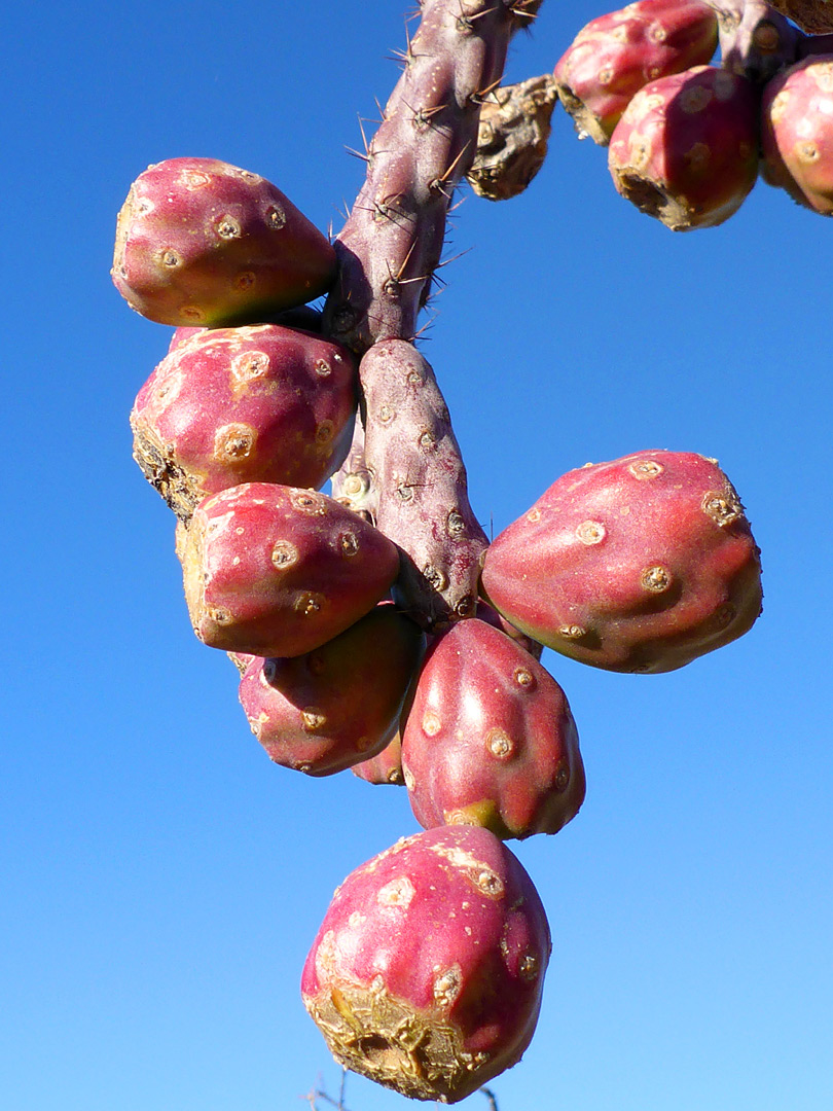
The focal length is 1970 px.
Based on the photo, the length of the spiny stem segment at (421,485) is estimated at 4.3cm.
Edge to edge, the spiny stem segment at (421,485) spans 1.3cm.
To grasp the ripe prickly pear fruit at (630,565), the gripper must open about 2.8cm.
